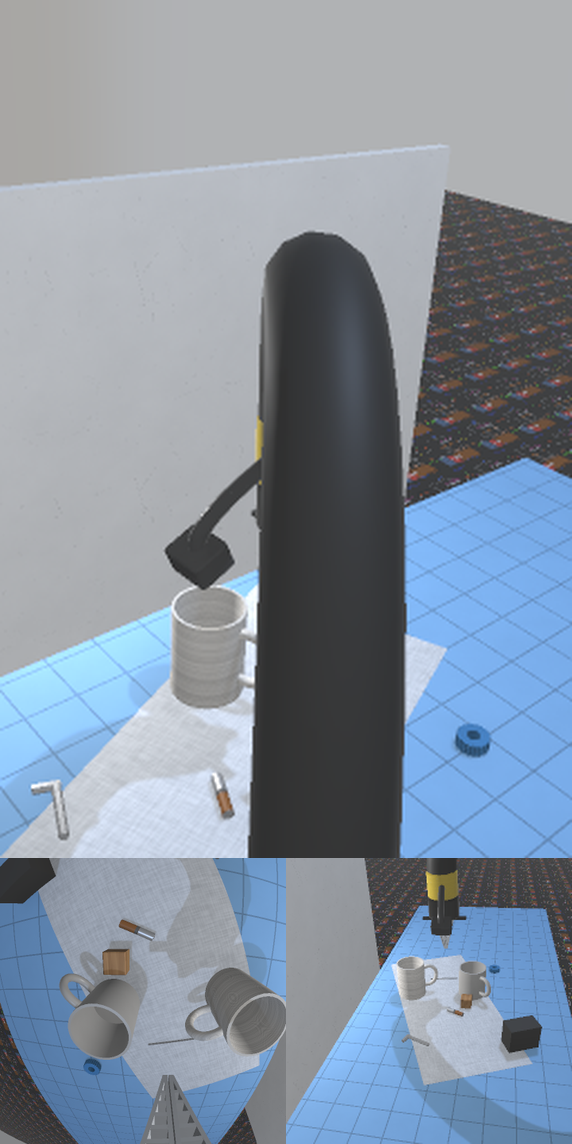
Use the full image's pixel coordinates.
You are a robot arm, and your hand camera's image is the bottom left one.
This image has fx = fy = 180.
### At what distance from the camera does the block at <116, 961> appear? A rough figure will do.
20 centimeters, roughly.

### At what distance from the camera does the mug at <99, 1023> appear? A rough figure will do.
Around 25 centimeters.

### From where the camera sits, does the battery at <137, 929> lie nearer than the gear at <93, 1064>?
yes

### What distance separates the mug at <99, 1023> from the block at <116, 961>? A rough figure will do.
Looks like 9 centimeters.

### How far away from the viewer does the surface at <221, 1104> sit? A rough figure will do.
About 34 centimeters.

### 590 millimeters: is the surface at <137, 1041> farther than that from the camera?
no

